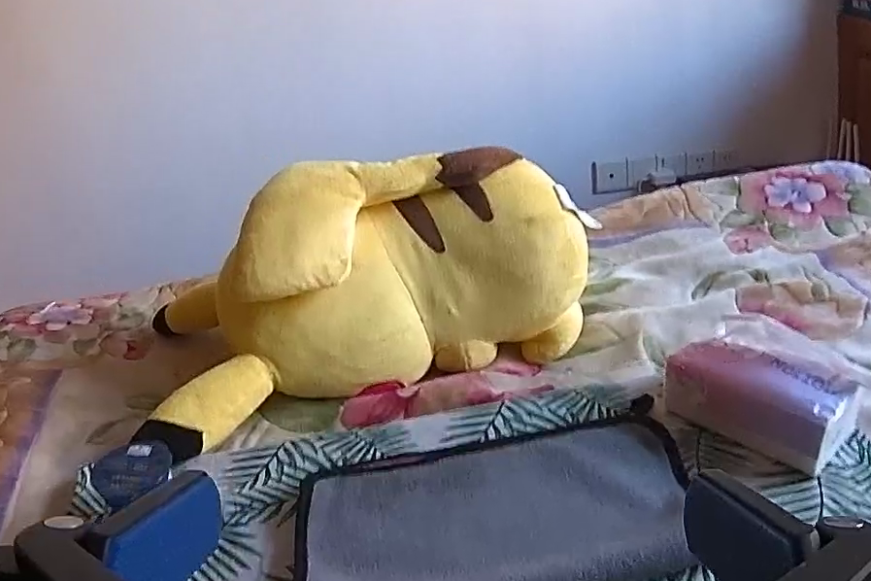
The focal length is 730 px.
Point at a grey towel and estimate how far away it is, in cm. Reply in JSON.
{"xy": [539, 520], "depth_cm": 49.3}
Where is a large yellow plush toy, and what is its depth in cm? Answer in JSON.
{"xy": [361, 274], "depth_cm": 67.9}
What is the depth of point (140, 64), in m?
1.483
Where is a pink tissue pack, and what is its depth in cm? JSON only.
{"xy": [766, 401], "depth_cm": 51.8}
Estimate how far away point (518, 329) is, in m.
0.735
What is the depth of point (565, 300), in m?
0.731
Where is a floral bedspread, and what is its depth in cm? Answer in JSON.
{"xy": [798, 261], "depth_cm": 85.7}
